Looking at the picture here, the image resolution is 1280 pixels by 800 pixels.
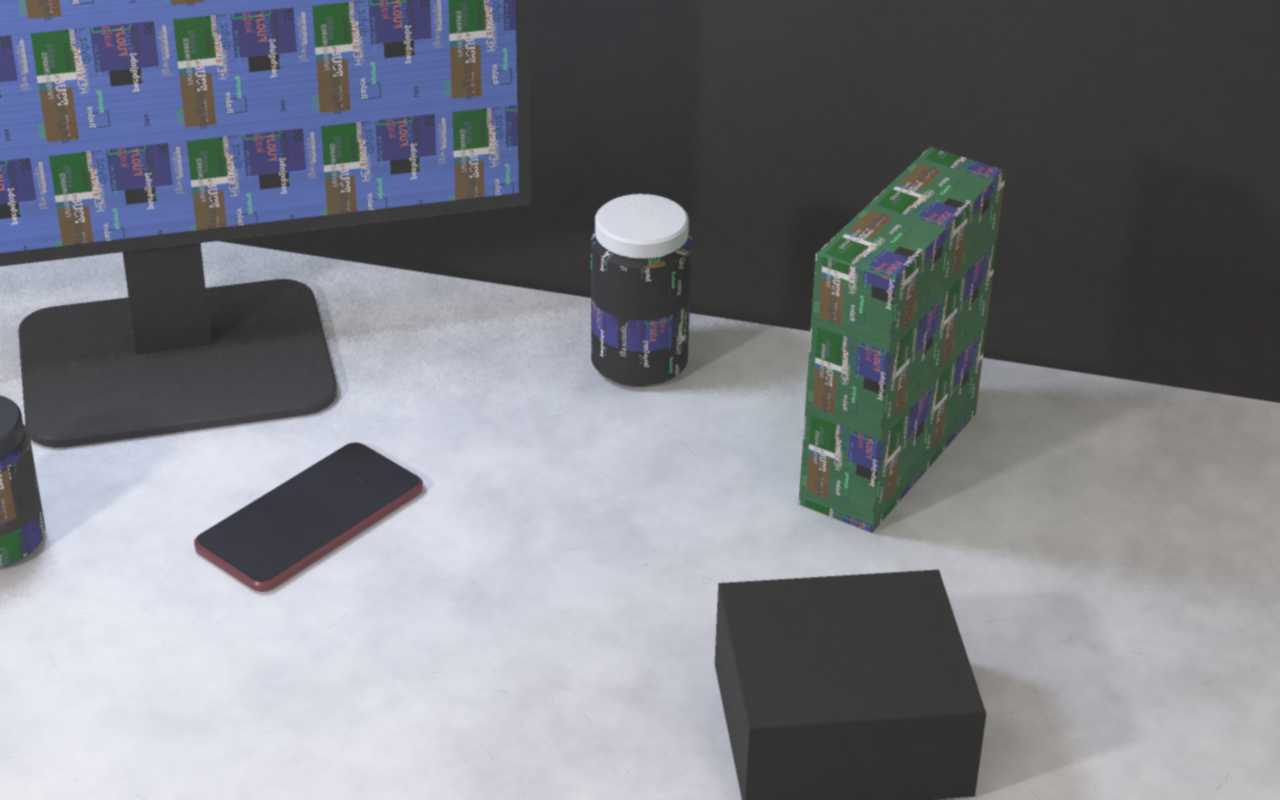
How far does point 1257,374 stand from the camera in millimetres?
1884

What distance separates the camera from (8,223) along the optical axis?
1.64 meters

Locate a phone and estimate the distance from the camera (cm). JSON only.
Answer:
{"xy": [308, 516], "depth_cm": 159.6}

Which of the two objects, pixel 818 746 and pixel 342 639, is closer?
pixel 818 746

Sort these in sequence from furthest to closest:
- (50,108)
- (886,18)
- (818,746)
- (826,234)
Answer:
1. (826,234)
2. (886,18)
3. (50,108)
4. (818,746)

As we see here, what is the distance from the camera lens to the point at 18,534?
60.97 inches

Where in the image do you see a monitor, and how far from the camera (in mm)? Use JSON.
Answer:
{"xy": [230, 159], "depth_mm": 1657}

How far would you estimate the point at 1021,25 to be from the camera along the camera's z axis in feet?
5.78

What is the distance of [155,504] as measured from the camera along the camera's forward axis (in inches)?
63.68

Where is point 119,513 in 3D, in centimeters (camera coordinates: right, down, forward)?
(-35.1, 7.7, 160.9)

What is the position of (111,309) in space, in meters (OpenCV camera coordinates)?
(-0.397, -0.068, 1.789)

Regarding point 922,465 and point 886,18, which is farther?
point 886,18

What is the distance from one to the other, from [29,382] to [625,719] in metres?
0.54

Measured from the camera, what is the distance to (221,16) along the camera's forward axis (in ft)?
5.22

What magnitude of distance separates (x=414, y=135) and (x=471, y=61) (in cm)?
6.8

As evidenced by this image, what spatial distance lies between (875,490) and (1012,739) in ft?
0.69

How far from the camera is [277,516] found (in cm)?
159.6

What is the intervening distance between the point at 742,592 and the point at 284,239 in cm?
74.5

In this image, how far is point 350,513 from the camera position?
1600 millimetres
